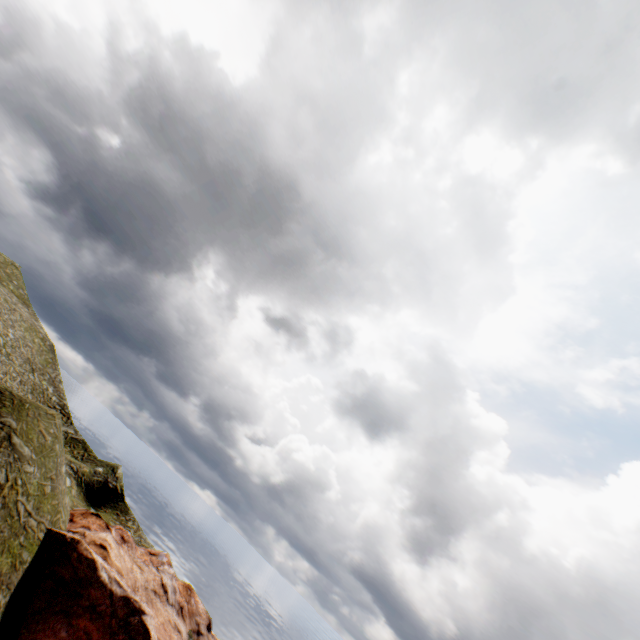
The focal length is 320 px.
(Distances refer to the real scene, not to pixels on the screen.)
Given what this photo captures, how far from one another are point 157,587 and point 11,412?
68.7ft

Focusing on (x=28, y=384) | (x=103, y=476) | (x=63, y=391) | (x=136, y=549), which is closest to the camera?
(x=136, y=549)

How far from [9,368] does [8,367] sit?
20 centimetres

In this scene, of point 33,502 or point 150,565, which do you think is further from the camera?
point 150,565

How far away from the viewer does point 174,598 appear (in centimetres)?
3294

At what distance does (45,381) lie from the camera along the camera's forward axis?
50281 millimetres

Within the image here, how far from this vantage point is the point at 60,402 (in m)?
50.7

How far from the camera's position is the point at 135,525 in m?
40.2

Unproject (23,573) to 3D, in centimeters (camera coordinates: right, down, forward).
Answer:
(-1940, 1659, 2094)

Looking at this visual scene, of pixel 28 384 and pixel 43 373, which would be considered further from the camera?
pixel 43 373

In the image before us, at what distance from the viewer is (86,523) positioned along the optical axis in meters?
27.9

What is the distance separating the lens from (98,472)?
42.1 meters

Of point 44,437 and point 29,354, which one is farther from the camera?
point 29,354

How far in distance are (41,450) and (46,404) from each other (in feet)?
95.9

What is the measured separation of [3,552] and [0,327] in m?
38.5

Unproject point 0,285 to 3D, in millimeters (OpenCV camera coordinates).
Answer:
(-56724, -6125, 56812)

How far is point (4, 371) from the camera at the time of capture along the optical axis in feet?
140

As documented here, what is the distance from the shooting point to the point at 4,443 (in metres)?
22.4

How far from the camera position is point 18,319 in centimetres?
5144

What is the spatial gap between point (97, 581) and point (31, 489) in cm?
813

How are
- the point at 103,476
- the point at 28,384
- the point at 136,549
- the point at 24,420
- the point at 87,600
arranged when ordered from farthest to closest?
the point at 28,384 → the point at 103,476 → the point at 136,549 → the point at 24,420 → the point at 87,600

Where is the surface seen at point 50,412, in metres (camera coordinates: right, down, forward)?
(-23.61, 8.10, 28.03)

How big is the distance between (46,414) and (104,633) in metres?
16.9
